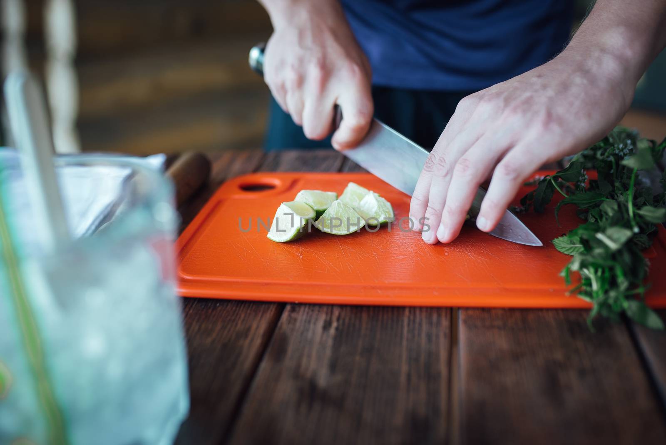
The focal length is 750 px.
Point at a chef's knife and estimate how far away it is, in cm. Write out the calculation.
Pixel: (407, 165)
Edges: (249, 61), (541, 245)
Span in pixels = √((541 - 249)² + (245 - 61)²) = 345 px
Actual span ≈ 30.1 cm
Distance = focal length × actual span / span in pixels = 750 × 30.1 / 345 = 65.4 cm
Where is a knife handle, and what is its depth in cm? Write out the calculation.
Pixel: (259, 71)
Edges: (249, 52), (341, 120)
Span in pixels = √((341 - 249)² + (120 - 52)²) = 114 px
Actual span ≈ 11.3 cm
Distance = focal length × actual span / span in pixels = 750 × 11.3 / 114 = 74.3 cm
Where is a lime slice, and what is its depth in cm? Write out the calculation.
Pixel: (339, 220)
Edges: (316, 221), (364, 219)
Span in pixels = √((364 - 316)² + (221 - 219)²) = 48 px
Actual span ≈ 3.8 cm
Distance = focal length × actual span / span in pixels = 750 × 3.8 / 48 = 59.4 cm
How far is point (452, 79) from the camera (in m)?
0.79
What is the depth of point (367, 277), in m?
0.54
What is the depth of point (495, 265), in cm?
54.4
